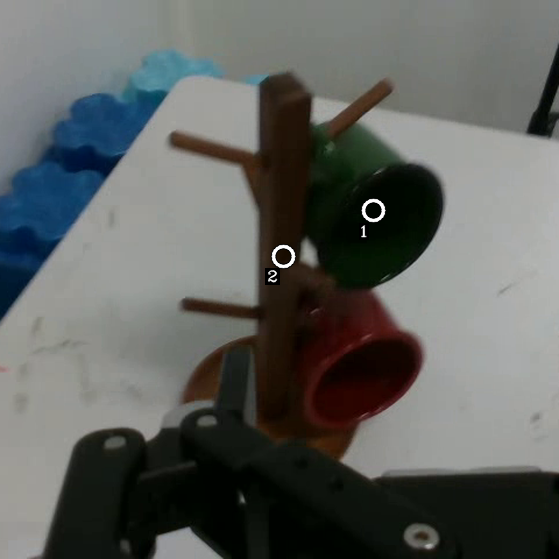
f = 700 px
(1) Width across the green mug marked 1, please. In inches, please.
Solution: 3.3
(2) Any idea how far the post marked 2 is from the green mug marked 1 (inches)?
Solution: 2.7
